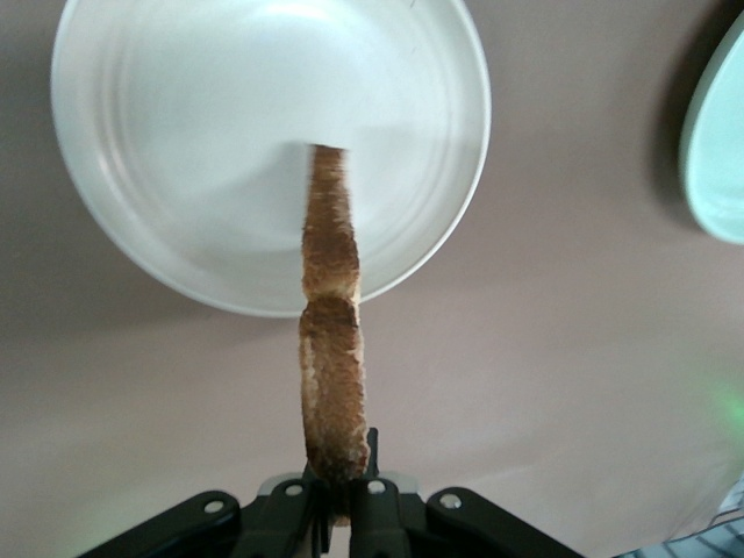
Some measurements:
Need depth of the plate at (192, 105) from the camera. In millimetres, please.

207 millimetres.

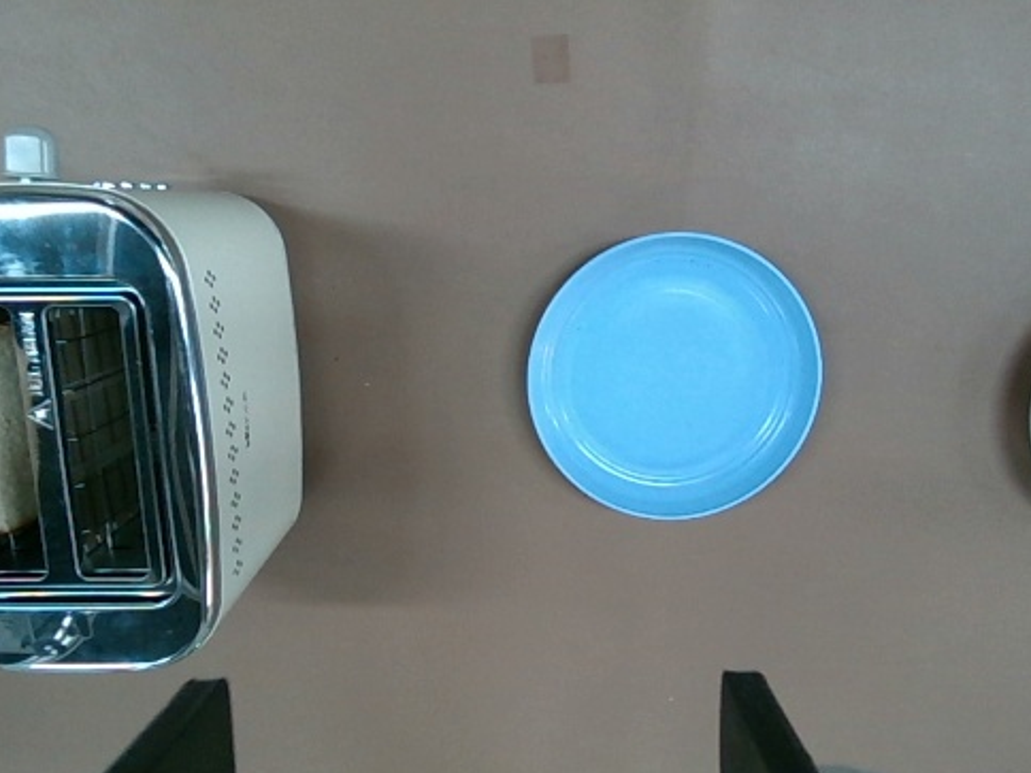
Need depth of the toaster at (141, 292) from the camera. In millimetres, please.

383 millimetres.

